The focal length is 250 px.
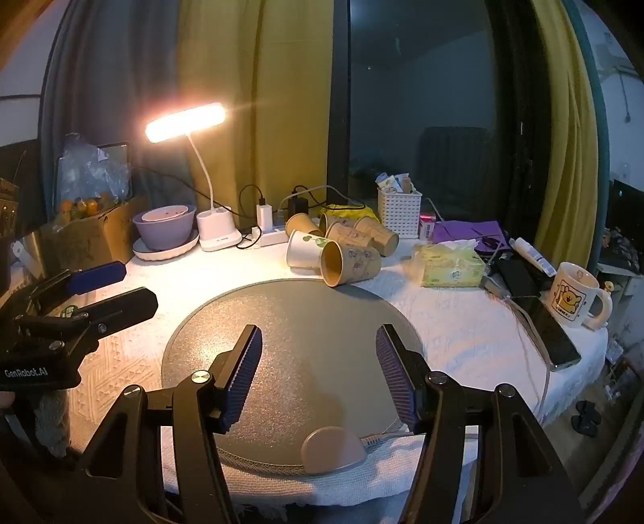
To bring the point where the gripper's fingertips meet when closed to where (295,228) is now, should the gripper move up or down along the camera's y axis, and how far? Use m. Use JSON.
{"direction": "up", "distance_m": 0.115}

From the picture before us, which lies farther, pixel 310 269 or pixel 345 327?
pixel 310 269

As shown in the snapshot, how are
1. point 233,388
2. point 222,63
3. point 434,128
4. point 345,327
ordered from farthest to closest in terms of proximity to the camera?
point 434,128, point 222,63, point 345,327, point 233,388

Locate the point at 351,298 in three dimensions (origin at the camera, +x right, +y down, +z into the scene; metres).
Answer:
(0.048, 0.051, 0.370)

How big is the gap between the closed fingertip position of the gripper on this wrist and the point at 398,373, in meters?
0.054

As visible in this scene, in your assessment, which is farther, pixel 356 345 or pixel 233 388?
pixel 356 345

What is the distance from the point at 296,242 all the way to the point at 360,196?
364 mm

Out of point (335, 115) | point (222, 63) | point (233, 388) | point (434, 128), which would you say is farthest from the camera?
point (434, 128)

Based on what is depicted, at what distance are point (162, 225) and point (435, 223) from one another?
641mm

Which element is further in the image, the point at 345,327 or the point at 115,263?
the point at 345,327

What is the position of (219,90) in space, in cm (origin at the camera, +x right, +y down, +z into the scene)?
(-22.1, -38.5, 41.8)

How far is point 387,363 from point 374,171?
68.3cm

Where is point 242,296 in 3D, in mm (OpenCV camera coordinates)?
(-120, 51, 372)

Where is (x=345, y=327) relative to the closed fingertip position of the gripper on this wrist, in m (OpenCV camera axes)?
(0.033, 0.044, 0.183)

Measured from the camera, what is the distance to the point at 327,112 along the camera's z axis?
510 mm

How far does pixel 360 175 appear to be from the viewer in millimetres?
683

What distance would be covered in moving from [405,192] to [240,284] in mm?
444

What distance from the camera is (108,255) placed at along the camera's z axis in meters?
0.387

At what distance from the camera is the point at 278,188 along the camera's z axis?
0.592 meters

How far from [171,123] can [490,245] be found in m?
0.709

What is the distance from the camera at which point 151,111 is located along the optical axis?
435mm

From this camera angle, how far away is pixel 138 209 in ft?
1.661

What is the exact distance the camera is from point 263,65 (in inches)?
16.71

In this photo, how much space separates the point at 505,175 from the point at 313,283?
1.044 m

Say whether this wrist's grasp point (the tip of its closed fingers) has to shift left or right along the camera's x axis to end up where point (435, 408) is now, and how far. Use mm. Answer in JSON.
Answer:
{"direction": "right", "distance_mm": 36}

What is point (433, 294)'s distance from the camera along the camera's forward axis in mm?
373

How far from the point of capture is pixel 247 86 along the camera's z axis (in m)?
0.457
